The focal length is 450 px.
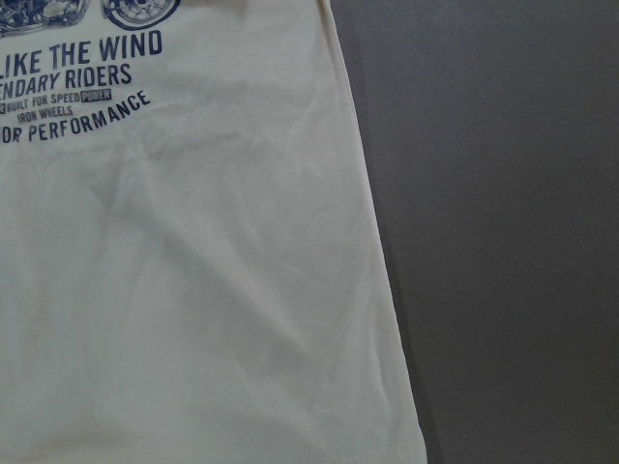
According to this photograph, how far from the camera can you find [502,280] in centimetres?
25.2

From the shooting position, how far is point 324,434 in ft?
0.798

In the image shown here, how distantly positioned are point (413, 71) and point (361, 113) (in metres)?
0.042

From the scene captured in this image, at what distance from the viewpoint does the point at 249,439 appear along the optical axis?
0.799 feet

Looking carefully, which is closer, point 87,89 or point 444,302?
point 444,302

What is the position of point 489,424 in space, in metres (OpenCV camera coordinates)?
(0.096, 0.105, 0.241)

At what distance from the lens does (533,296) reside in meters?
0.250

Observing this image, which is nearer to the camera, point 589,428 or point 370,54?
point 589,428

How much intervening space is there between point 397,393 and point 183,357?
12.1 centimetres

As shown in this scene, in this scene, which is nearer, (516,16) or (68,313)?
(68,313)

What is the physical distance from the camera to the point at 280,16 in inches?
11.24

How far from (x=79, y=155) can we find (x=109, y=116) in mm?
30

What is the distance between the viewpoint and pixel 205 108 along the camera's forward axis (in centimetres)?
27.6

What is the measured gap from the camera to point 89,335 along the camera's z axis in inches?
10.00

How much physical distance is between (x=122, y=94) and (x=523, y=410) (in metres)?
0.297

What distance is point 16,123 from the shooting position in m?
0.277

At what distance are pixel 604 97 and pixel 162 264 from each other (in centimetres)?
28.0

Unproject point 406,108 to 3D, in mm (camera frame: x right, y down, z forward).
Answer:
(58, -74, 271)

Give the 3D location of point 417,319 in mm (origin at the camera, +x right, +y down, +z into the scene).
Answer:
(60, 50, 251)

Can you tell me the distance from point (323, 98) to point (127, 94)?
0.400 ft

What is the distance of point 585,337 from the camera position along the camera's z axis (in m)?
0.245
